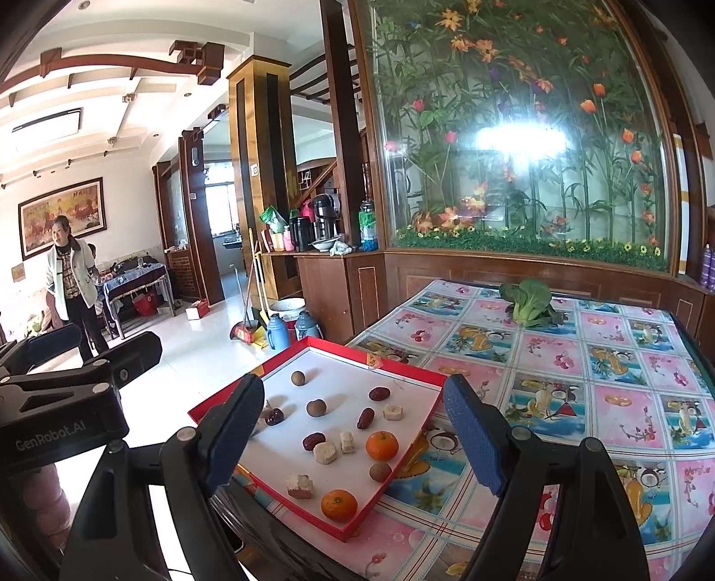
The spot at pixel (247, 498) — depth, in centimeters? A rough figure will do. 21
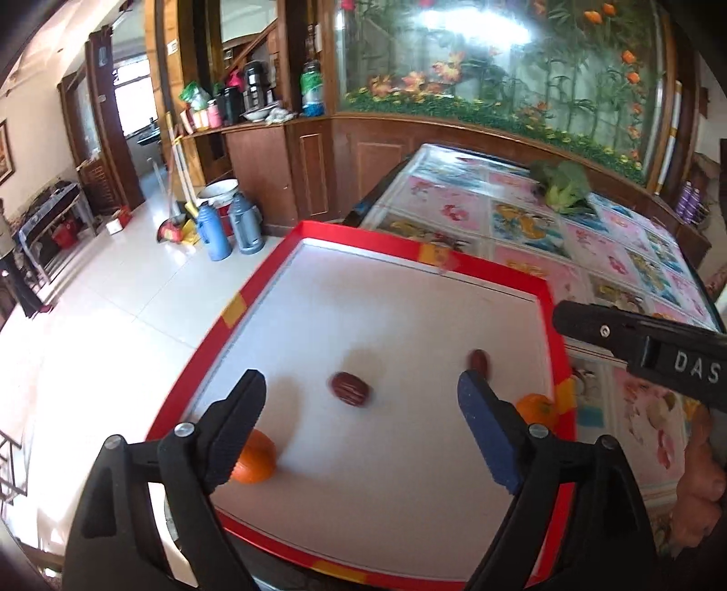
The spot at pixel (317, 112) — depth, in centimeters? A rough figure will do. 114
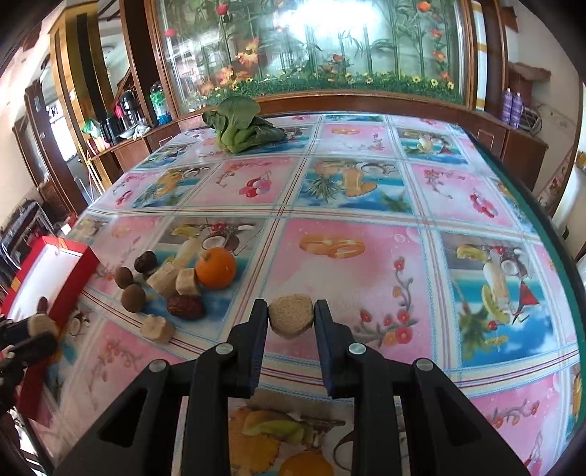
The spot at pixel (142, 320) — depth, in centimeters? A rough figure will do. 15
